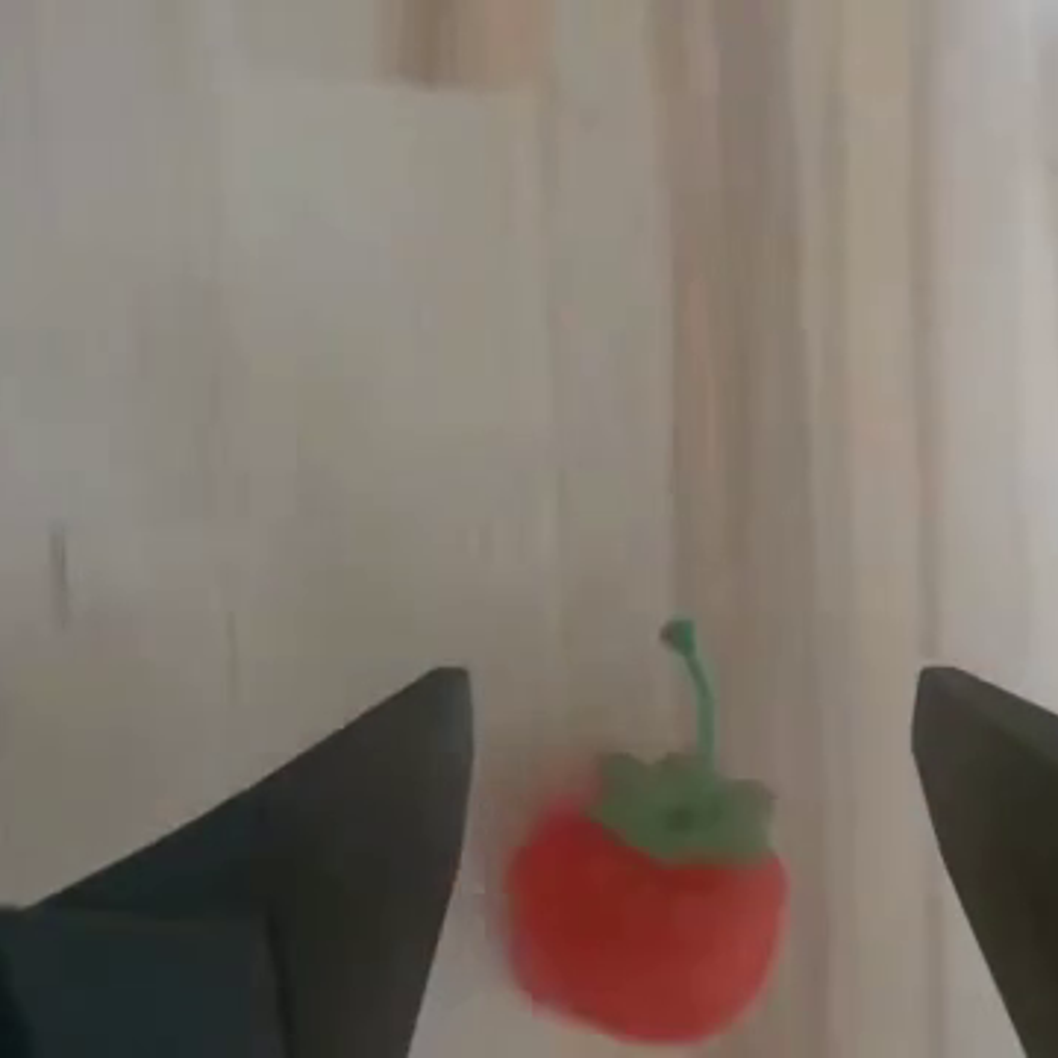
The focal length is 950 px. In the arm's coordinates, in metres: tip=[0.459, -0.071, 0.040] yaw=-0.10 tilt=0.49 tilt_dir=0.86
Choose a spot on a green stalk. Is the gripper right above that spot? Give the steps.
Green stalk: pixel (703, 712)
Where the gripper would land: (596, 656)
Gap right in the picture ≈ 0.019 m
Gap up in the picture ≈ -0.010 m
Picture right, in the arm's axes = (cos(yaw), sin(yaw)) = (cos(-0.10), sin(-0.10)) = (0.995, -0.100)
Picture up, in the arm's axes = (-sin(yaw), cos(yaw)) = (0.100, 0.995)
Move = gap right · picture right + gap up · picture up = 0.019 · (0.995, -0.100) + (-0.010) · (0.100, 0.995) = (0.018, -0.012) m
Goal = tip + move = (0.459, -0.071) + (0.018, -0.012) = (0.477, -0.083) m
Distance to move = √(0.018² + (-0.012)²) = 0.022 m
Lined up (within 0.02 m)? 0.022 ≥ 0.02, so no
